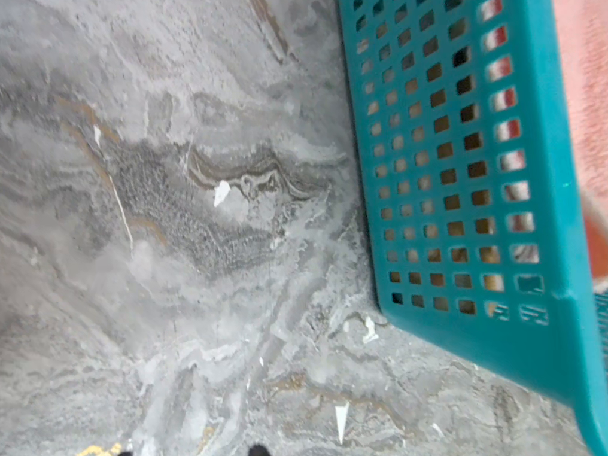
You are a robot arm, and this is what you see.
What is the depth value of the surface at (312, 276)?
A: 33.5 centimetres
B: 14.7 centimetres
C: 22.2 centimetres
Answer: C
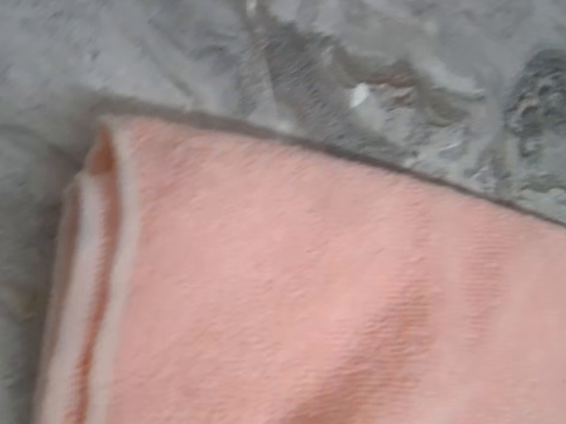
What is the depth value of the surface at (275, 179)?
A: 9.7 centimetres
B: 19.8 centimetres
Answer: B
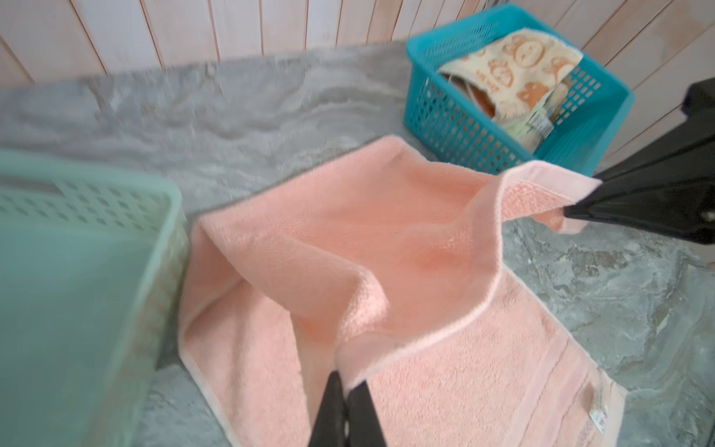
What is the depth value of the surface at (660, 59)?
A: 25.7 centimetres
B: 18.2 centimetres
C: 51.1 centimetres
D: 36.2 centimetres
Answer: C
